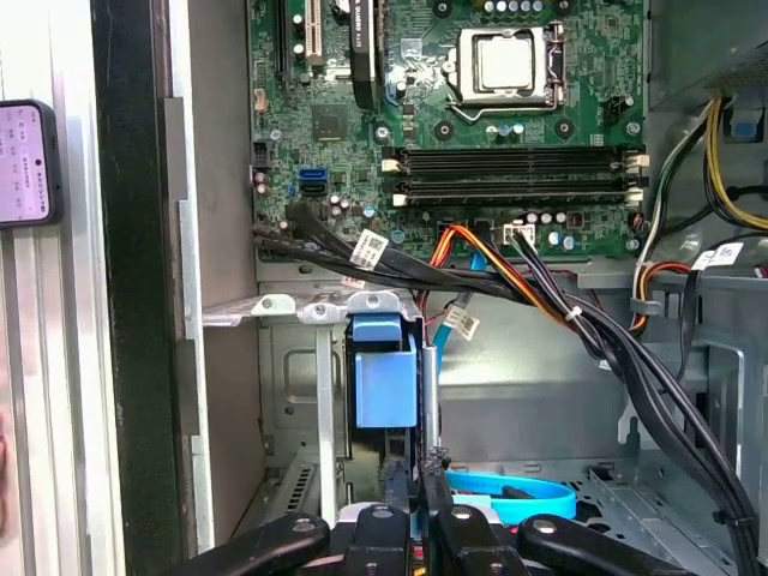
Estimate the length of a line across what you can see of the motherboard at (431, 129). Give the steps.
True size ≈ 24.3 cm
Edges: (252, 129), (642, 129)
Apparent size = 642 − 252 = 390 px
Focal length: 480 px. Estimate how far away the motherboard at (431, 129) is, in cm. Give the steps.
Depth = focal length × true size ÷ apparent size = 480 × 24.3 ÷ 390 = 29.9 cm
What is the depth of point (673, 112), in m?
0.303
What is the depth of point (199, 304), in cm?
15.3
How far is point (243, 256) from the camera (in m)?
0.278
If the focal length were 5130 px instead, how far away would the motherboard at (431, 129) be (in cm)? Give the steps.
Depth = focal length × true size ÷ apparent size = 5130 × 24.3 ÷ 390 = 319.6 cm
